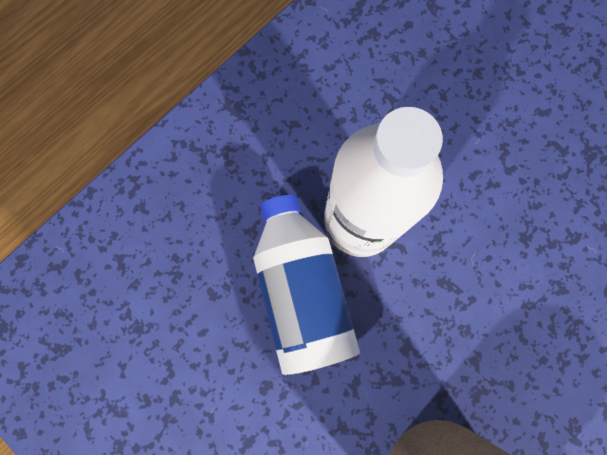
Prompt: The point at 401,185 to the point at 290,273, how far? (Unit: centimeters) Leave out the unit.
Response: 12.7

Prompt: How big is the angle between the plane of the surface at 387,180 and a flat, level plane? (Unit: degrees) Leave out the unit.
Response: 65

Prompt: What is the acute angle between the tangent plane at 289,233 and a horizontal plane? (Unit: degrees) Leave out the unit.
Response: 34

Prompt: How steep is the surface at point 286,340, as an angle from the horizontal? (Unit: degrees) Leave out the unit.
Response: 42

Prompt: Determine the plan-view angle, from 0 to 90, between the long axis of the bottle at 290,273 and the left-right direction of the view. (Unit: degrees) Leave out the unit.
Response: 75

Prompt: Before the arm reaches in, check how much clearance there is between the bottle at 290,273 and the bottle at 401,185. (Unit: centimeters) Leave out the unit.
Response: 0.5

